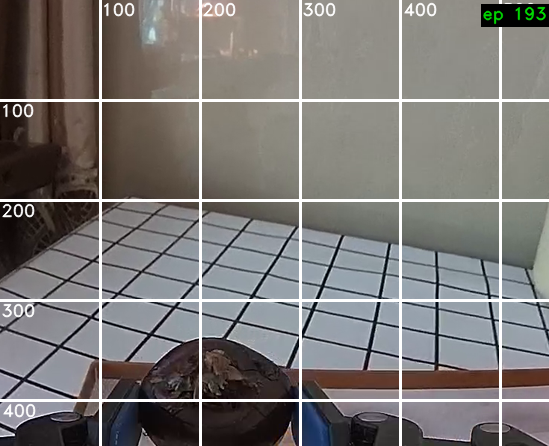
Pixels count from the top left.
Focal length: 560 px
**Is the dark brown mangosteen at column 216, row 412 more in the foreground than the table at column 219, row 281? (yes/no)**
yes

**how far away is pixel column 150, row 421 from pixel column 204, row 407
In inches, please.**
0.6 inches

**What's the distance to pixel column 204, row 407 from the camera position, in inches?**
5.1 inches

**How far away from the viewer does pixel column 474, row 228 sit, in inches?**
22.0 inches

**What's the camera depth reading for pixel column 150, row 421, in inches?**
5.2 inches

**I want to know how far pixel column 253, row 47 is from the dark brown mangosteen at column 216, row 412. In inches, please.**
19.3 inches

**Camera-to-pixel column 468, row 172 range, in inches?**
21.5 inches

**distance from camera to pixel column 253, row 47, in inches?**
22.2 inches

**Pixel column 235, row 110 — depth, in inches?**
23.3 inches

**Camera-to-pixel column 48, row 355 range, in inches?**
12.8 inches

